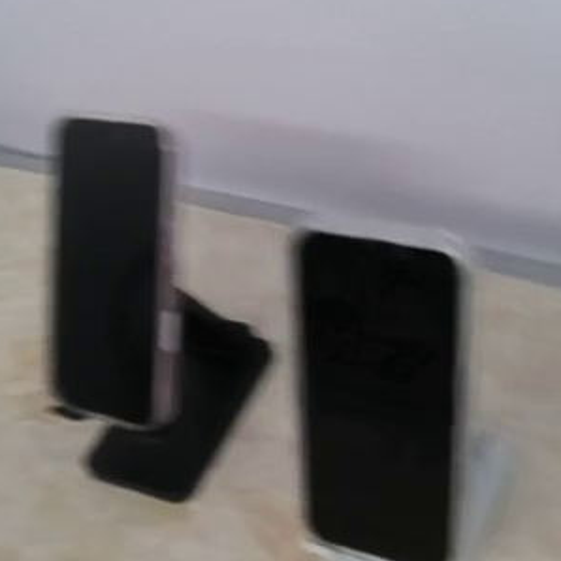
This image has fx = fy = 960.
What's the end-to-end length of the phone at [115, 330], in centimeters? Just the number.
14.6

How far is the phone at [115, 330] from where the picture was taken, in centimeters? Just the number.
46.3

